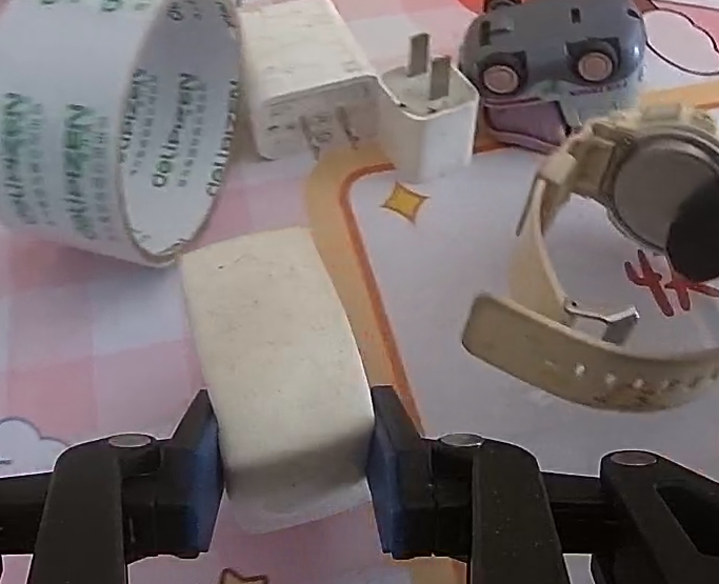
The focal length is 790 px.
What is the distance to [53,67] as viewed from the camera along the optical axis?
172 millimetres

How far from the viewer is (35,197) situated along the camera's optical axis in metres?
0.186

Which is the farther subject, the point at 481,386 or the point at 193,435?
the point at 481,386

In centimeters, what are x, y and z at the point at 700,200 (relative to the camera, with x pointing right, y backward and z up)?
(8.8, -18.9, 2.2)

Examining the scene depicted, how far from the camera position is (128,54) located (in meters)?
0.170

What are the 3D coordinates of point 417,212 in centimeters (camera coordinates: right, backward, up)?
(1.8, -24.5, 2.5)

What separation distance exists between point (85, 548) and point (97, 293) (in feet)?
0.530

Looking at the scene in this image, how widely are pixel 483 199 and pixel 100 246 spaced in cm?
12.0

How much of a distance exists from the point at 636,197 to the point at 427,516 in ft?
0.431

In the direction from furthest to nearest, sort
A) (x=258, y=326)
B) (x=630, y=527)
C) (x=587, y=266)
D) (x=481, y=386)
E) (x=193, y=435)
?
(x=587, y=266) → (x=481, y=386) → (x=258, y=326) → (x=193, y=435) → (x=630, y=527)

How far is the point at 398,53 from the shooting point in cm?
29.0

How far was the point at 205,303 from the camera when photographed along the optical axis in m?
0.148

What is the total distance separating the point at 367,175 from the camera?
25.3 cm

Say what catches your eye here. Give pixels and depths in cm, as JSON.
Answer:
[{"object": "small white plug adapter", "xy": [434, 119], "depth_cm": 23.1}, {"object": "large white charger", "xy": [307, 93], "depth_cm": 24.0}, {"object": "watch", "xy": [596, 376], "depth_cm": 17.0}, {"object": "white foam block", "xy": [281, 364], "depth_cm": 13.9}, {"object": "grey toy car", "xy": [560, 54], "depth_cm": 22.6}]

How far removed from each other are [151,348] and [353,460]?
0.324 ft

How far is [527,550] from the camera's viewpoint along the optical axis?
7.8 centimetres

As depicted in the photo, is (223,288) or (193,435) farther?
(223,288)

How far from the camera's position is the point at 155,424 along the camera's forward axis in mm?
202
